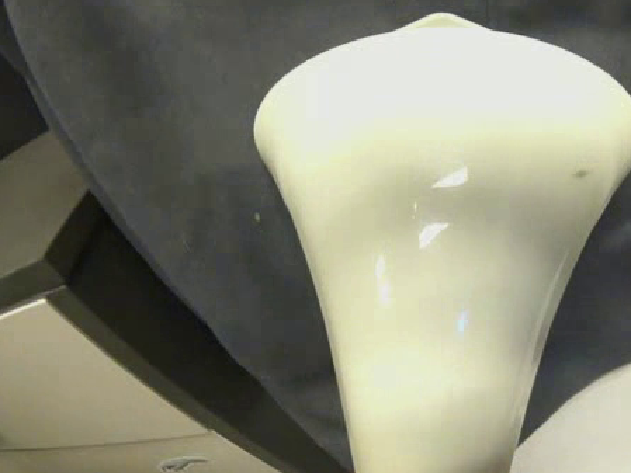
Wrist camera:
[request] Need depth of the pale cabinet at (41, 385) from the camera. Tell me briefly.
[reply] Maybe 8.7 inches.
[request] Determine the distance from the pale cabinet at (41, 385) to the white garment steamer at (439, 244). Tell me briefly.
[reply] Straight line: 9.6 inches.
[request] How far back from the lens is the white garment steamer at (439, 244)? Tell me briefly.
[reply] That's 3.9 inches.
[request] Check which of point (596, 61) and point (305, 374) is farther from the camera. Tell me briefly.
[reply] The farther one is point (305, 374).
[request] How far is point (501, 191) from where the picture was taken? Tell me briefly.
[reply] Its depth is about 3.8 inches.
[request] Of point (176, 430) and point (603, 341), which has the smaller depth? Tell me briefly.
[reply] The closer one is point (603, 341).
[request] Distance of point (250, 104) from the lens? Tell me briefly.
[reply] I'd say 5.1 inches.
